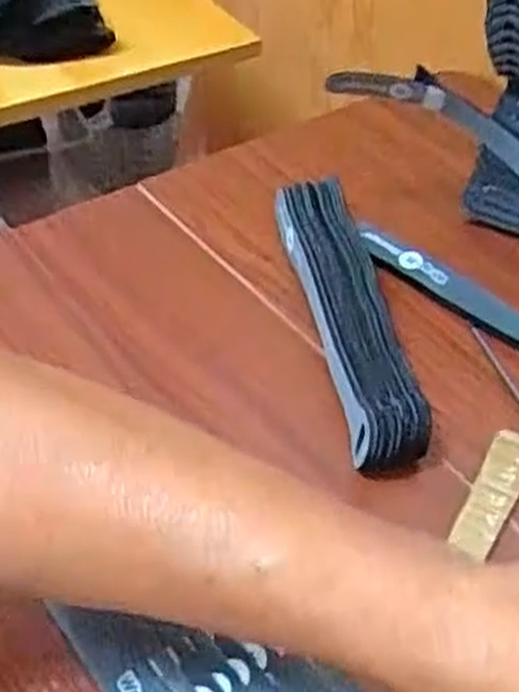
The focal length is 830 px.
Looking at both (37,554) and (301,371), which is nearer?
(37,554)

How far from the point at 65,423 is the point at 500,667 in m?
0.130

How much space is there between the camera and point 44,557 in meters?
0.222

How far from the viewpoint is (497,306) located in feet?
1.446

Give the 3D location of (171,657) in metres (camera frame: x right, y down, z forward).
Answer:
(-0.033, 0.116, 0.303)

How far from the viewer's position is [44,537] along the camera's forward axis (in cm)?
21.9

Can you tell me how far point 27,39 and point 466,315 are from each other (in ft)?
1.524

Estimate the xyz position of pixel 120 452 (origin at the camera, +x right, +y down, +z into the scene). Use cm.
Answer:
(-3.7, 2.9, 22.4)

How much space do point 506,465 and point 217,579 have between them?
0.668ft

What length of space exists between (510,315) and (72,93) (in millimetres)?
401

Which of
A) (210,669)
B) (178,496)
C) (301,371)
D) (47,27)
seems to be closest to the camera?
(178,496)

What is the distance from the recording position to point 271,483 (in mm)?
235

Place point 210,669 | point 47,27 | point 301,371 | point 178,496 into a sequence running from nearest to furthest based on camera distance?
point 178,496, point 210,669, point 301,371, point 47,27

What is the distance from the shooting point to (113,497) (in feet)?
0.713

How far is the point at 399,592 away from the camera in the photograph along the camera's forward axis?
21.0cm

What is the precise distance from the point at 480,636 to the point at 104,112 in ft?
4.672

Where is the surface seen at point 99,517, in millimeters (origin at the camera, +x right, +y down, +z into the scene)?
(-41, 45, 216)

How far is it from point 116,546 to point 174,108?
1394 millimetres

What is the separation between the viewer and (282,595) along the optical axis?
0.684 ft

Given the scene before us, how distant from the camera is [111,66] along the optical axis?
69.4 centimetres

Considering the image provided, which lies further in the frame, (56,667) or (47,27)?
(47,27)

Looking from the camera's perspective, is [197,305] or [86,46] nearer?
[197,305]

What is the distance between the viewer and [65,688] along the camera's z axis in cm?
30.1
